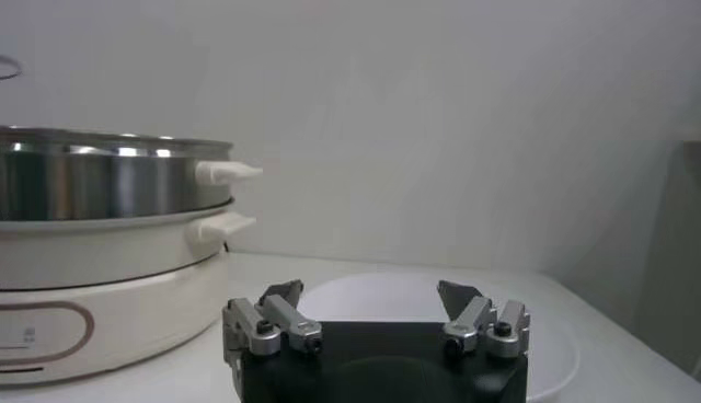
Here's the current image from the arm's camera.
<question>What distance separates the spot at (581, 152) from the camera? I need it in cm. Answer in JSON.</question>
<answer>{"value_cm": 69.3}</answer>
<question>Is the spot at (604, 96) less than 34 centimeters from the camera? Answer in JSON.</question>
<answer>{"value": false}</answer>
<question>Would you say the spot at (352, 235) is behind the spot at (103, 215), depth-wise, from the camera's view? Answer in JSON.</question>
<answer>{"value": true}</answer>
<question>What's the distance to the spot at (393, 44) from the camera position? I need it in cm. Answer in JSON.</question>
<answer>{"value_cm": 68.0}</answer>
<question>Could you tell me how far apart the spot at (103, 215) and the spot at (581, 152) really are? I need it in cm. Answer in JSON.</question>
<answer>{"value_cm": 77.0}</answer>
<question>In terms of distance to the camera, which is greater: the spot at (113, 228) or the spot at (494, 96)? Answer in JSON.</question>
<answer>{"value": "spot at (494, 96)"}</answer>
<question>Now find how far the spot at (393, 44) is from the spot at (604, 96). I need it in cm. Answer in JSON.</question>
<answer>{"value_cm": 41.1}</answer>
